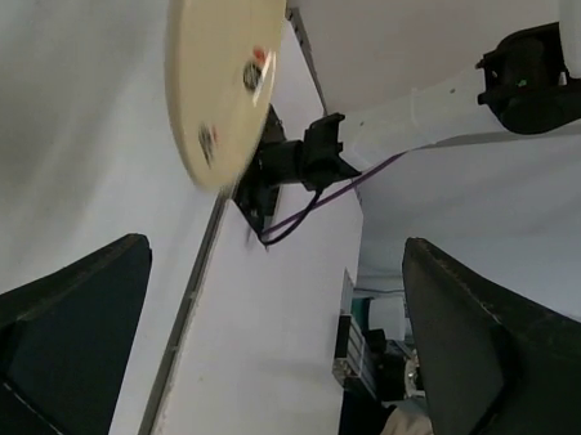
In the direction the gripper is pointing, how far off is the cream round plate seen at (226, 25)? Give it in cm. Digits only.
14.3
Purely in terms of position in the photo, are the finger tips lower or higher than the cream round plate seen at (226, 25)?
lower
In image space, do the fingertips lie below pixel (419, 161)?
yes
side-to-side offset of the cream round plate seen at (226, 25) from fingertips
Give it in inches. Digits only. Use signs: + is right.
-1.1
